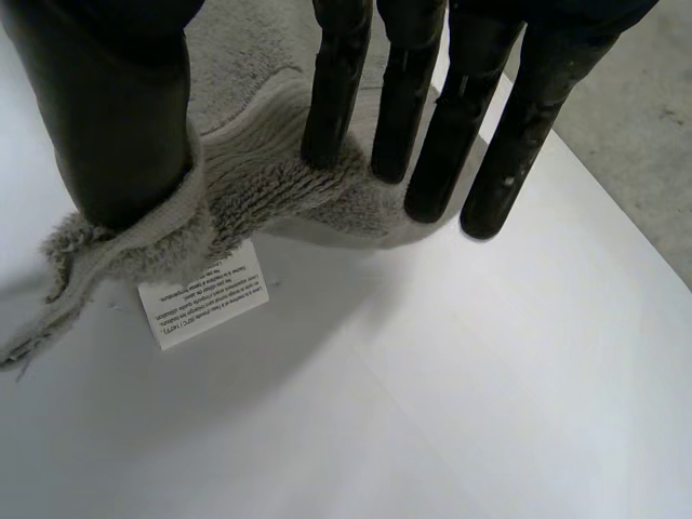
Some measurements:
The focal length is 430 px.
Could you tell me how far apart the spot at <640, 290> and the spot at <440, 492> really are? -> 38.3 cm
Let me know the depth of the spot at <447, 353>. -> 21.7 cm
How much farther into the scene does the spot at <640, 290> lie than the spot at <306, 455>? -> 28.6 cm
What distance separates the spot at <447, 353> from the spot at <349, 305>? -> 5.9 cm
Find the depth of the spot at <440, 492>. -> 17.4 cm
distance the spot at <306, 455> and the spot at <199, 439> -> 3.8 cm
